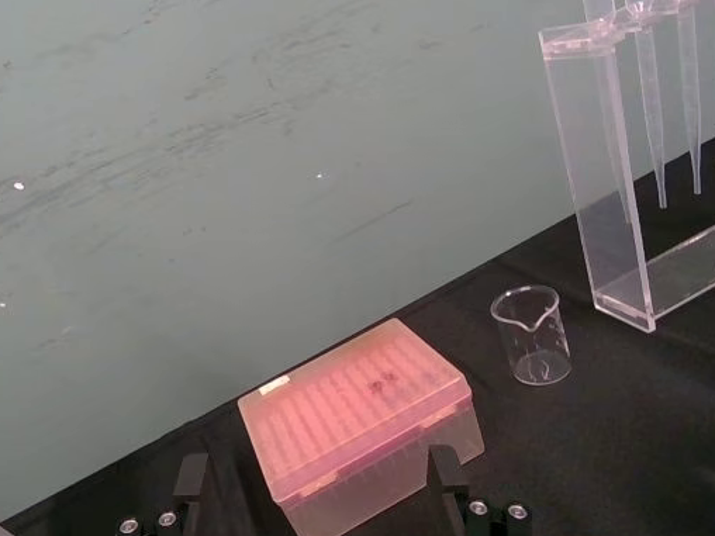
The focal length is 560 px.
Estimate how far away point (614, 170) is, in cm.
29.1
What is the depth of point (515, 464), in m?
0.286
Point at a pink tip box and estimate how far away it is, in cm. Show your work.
Position in the image: (359, 429)
Edge pixels: (266, 481), (464, 374)
Apparent size = √((464 - 266)² + (481 - 374)²) = 225 px
Physical size ≈ 11.4 cm
Distance from the camera = focal length × physical size / apparent size = 560 × 11.4 / 225 = 28.4 cm
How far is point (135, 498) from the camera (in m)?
0.406
